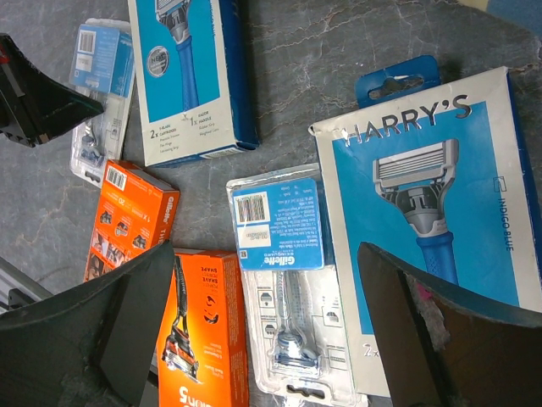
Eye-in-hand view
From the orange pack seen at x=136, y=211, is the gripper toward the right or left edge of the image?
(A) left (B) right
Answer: B
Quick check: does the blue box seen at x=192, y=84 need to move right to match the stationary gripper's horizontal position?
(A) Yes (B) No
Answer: A
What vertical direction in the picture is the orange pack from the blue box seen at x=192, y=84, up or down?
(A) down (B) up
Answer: A
